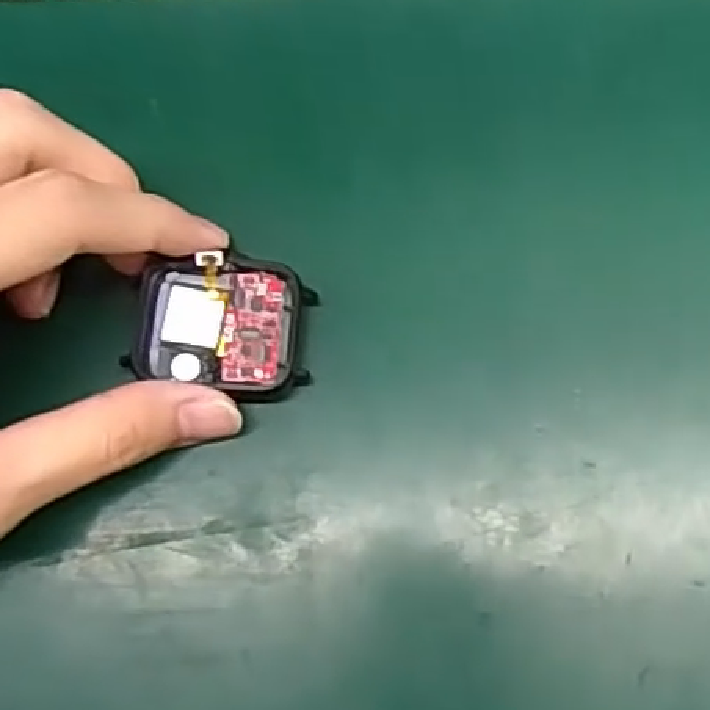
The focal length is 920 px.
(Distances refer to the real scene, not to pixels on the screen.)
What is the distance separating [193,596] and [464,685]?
0.245 ft

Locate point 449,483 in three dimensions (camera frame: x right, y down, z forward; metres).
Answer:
(0.026, 0.035, 0.251)

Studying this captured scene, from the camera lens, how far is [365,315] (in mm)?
265

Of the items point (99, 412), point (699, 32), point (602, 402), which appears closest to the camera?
point (99, 412)

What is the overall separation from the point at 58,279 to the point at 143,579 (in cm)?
8.5

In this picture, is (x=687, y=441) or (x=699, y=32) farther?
(x=699, y=32)

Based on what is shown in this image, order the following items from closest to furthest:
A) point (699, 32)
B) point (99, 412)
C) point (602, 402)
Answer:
point (99, 412) → point (602, 402) → point (699, 32)

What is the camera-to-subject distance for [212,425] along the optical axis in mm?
243

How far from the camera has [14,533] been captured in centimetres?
24.0

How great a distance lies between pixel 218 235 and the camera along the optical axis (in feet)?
0.835

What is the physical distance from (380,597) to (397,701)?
0.089 ft

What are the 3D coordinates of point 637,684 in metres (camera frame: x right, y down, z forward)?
(0.074, 0.086, 0.232)

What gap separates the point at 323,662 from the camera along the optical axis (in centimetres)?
24.1

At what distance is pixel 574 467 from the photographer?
0.812 ft

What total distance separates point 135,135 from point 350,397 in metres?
0.101

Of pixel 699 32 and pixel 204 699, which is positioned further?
pixel 699 32

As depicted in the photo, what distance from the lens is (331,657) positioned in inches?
9.49

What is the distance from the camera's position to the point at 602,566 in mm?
239

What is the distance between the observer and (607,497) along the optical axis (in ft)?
0.802

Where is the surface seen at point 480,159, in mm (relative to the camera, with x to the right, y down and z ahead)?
(39, -59, 282)

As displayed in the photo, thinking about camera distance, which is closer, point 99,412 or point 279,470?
point 99,412

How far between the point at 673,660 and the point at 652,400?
71mm

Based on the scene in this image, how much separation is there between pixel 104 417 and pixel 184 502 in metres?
0.037
